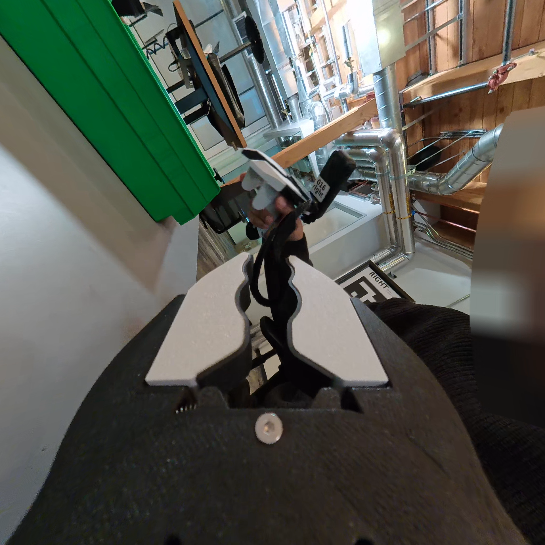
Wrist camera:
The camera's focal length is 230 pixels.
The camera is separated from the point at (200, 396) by 59 millimeters.
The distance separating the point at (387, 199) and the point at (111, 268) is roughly 3263 millimeters.
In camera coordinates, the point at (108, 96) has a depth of 242 millimeters.
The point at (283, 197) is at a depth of 333 millimeters.
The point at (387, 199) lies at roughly 2886 millimeters from the camera.
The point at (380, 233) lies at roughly 3441 millimeters from the camera.
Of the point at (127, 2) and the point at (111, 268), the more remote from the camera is the point at (127, 2).
